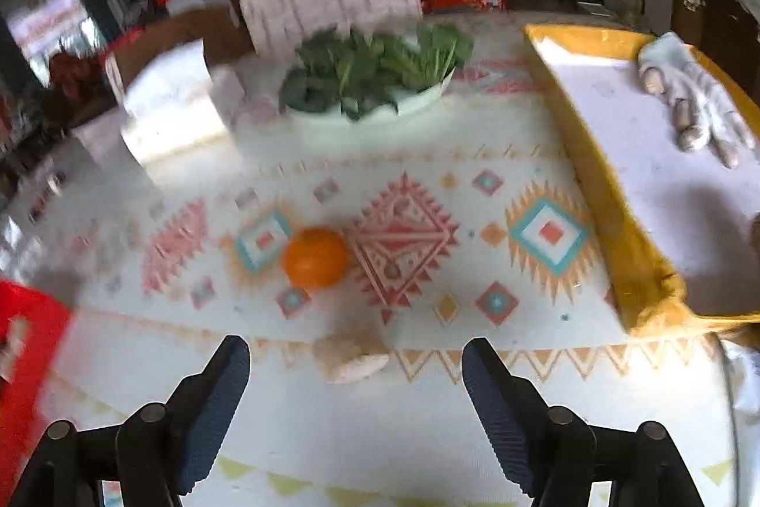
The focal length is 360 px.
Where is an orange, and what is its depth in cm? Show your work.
Position in the image: (316, 258)
Edge pixels: (282, 258), (350, 258)
Size in the image = 350 − 282 = 68 px
Real size ≈ 3.7 cm
Distance = focal length × real size ÷ size in the image = 360 × 3.7 ÷ 68 = 19.6 cm
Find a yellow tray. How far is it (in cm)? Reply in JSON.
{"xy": [650, 292], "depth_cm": 11.1}
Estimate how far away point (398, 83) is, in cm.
25.8
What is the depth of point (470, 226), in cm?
20.1
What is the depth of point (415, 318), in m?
0.175
